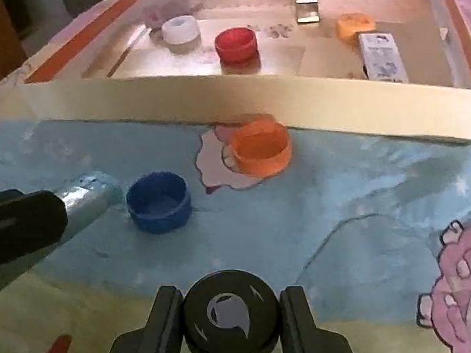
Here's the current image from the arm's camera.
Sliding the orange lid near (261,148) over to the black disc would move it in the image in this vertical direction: down.
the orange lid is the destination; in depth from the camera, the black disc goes farther
